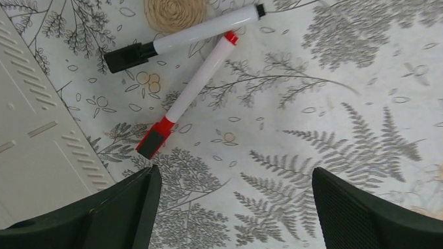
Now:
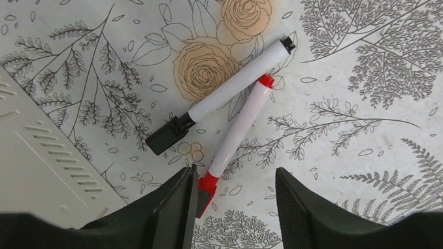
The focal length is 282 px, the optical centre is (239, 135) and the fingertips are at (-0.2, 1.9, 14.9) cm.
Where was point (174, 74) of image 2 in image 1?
[144, 1]
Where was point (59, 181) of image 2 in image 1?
[10, 81]
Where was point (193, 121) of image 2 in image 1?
[156, 52]
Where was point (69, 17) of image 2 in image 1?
out of view
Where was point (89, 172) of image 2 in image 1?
[44, 85]
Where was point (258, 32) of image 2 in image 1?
out of view
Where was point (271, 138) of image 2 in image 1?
[225, 82]
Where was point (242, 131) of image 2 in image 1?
[204, 80]
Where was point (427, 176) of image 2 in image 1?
[359, 142]
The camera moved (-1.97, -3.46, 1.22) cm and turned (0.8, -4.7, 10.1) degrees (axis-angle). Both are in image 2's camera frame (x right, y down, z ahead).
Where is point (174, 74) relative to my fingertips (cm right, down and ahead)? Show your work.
Same point in image 1: (144, 1)
Lens distortion: small
Without the rotation = (144, 1) rotated by (-0.8, 4.7, -10.1) degrees = (149, 25)
Disparity in y = 25 - 74 = -49 px
Pixels from centre = 25 - 135 = -110 px
Depth = (focal length · move down - pixels from centre · move ahead) / disparity = (282 · (-3.46) - (-110) · 1.22) / (-49) = (-975.72 - (-134.2)) / (-49) = -841.52 / (-49) = 17.2 cm
Right of the camera = (x - centre x) · depth / focal length = (174 - 239) · 17.2 / 282 = -4.0 cm
Down from the camera = (y - centre y) · depth / focal length = (74 - 135) · 17.2 / 282 = -3.7 cm
Offset = (right, down, depth) - fingertips = (-4.0, -3.7, 17.2) - (-0.2, 1.9, 14.9) = (-3.8, -5.6, 2.3) cm
Between the fingers? no
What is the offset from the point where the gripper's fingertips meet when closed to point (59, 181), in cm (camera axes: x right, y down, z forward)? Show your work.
Same point in image 1: (10, 81)
Lens distortion: small
Without the rotation = (10, 81) rotated by (-0.8, 4.7, -10.1) degrees = (41, 125)
Disparity in y = 125 - 181 = -56 px
Pixels from centre = 125 - 135 = -10 px
Depth = (focal length · move down - pixels from centre · move ahead) / disparity = (282 · (-3.46) - (-10) · 1.22) / (-56) = (-975.72 - (-12.2)) / (-56) = -963.52 / (-56) = 17.2 cm
Right of the camera ≈ -11.1 cm
Down from the camera ≈ 2.9 cm
Offset = (right, down, depth) - fingertips = (-11.1, 2.9, 17.2) - (-0.2, 1.9, 14.9) = (-10.9, 1.0, 2.3) cm
Between the fingers? no
